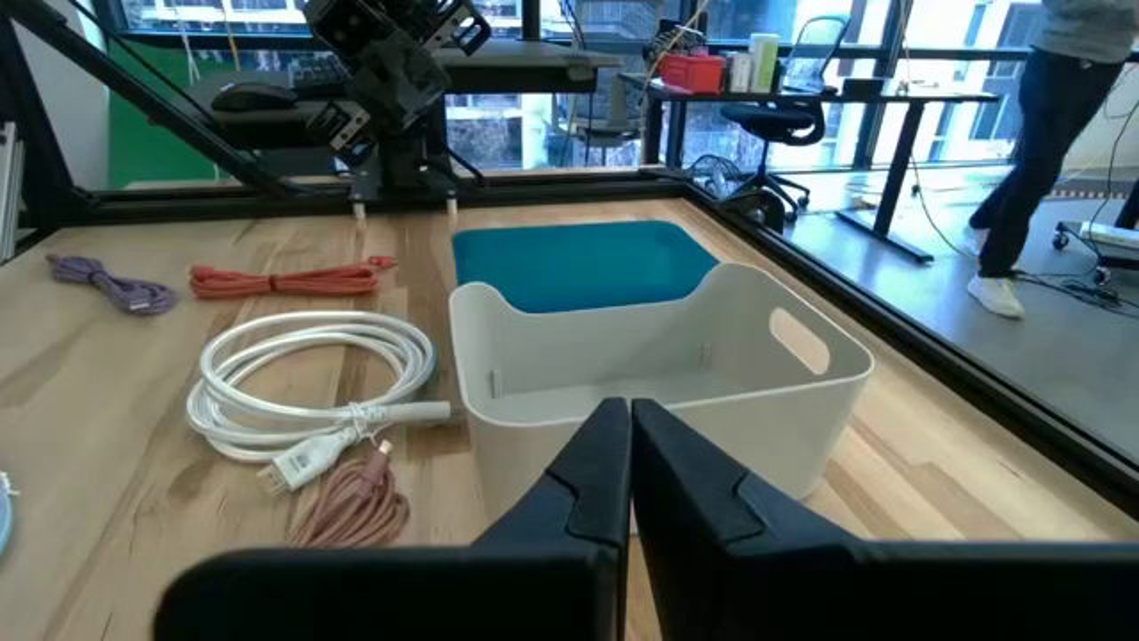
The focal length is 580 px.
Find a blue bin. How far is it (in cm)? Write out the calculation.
Location: (563, 267)
Endpoints: (458, 273), (715, 260)
Span in pixels = sqrt((715 - 458)^2 + (273 - 260)^2) = 257 px
Physical span: about 19.2 cm
Depth = focal length * physical span / span in pixels = 580 * 19.2 / 257 = 43.3 cm
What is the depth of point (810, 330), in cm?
31.9
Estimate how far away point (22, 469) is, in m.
0.300
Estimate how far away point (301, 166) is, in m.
0.963
